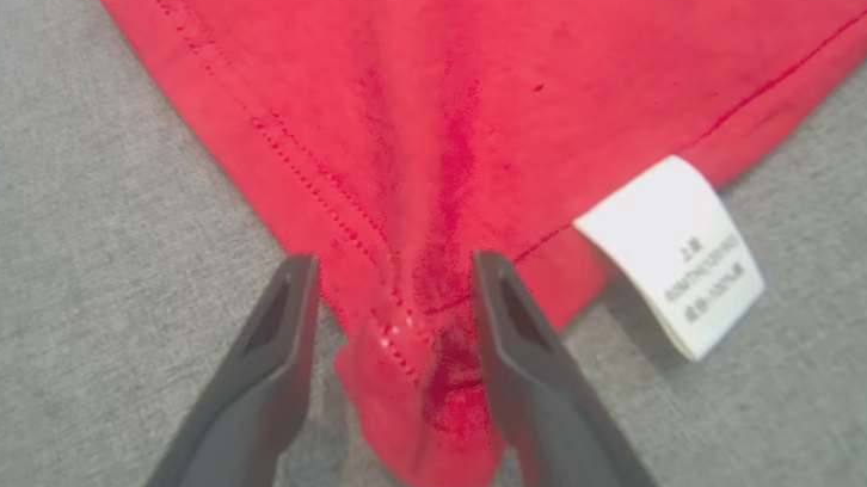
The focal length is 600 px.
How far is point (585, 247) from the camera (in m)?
0.12
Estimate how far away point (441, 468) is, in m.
0.10
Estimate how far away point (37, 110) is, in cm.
15.5
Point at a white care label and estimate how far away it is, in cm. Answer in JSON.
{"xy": [663, 229], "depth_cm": 10.6}
